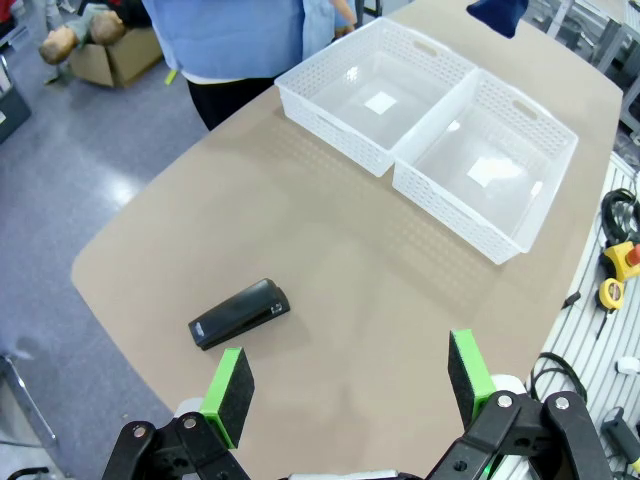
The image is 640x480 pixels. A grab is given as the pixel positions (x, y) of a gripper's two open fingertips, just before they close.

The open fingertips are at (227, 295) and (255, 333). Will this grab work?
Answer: Yes

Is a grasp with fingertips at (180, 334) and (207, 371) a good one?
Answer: No

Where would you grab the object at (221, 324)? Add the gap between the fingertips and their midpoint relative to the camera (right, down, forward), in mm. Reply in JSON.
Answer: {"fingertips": [[231, 287], [248, 344]], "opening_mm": 72, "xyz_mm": [-94, 81, 413]}

